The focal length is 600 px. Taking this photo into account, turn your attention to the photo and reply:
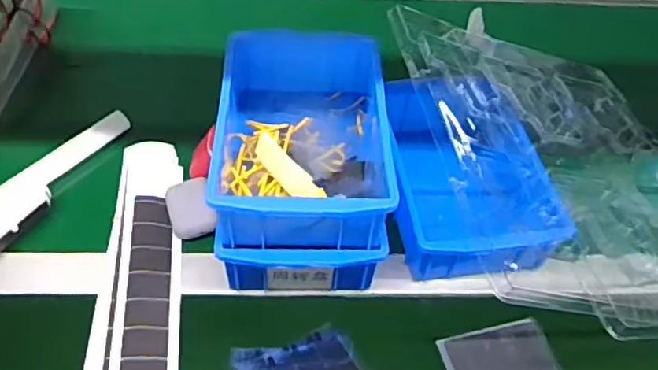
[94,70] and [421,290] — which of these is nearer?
[421,290]

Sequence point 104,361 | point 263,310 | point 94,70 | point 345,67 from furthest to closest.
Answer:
point 94,70 > point 345,67 > point 263,310 > point 104,361

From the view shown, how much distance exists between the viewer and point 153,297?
0.488 m

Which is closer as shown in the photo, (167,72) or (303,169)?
(303,169)

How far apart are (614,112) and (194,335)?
519mm

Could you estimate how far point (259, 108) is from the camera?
0.554 metres

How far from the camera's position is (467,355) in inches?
18.92

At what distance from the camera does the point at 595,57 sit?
0.728 m

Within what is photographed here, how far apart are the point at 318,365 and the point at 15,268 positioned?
26.5 cm

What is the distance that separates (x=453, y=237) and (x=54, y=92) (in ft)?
1.527

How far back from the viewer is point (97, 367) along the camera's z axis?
448mm

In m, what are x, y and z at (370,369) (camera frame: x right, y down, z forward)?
(0.032, 0.145, 0.469)

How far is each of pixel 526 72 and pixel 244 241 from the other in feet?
1.227

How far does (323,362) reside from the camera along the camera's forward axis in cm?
46.7

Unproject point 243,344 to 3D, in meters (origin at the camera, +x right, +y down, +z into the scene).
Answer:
(-0.068, 0.127, 0.476)

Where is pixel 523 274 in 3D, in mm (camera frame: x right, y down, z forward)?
(173, 79, 529)

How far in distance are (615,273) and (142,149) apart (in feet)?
1.457

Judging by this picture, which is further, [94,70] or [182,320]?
[94,70]

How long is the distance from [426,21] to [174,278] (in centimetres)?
36.4

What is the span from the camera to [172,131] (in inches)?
24.51

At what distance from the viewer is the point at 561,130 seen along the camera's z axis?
60.1 cm

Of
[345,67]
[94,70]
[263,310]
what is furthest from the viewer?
[94,70]

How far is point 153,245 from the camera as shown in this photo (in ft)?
1.703
